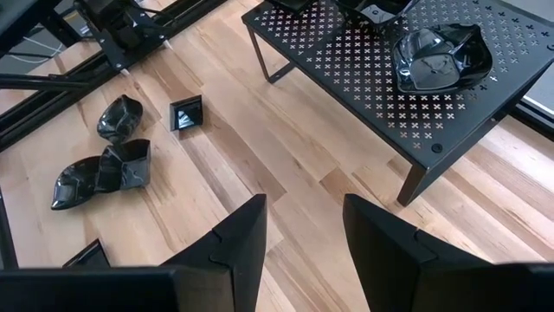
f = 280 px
left or right the black perforated stand at (431, 126):
Right.
fingertip plane to the black perforated stand at (431, 126):
17.3 cm.
